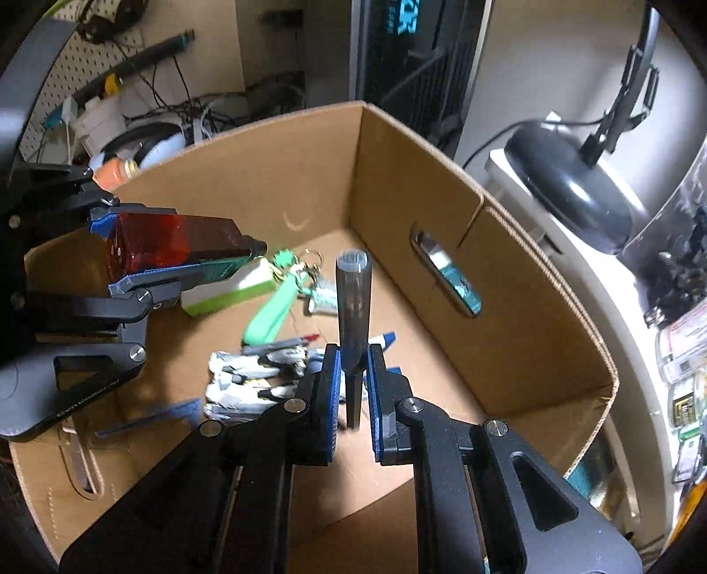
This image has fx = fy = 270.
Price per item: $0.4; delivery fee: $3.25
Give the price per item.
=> The price per item is $0.4.
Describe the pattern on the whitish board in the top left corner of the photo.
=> It has a regular pattern of small holes, like a pegboard.
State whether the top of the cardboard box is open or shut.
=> The top of the cardboard box is open.
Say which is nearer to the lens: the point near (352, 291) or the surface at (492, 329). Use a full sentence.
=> Comparing the point near (352, 291) with the surface at (492, 329), the nearer to the camera is the point near (352, 291).
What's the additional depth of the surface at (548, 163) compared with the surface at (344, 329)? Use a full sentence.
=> Along the depth axis, the surface at (548, 163) lies beyond the surface at (344, 329) by 5.4 cm.
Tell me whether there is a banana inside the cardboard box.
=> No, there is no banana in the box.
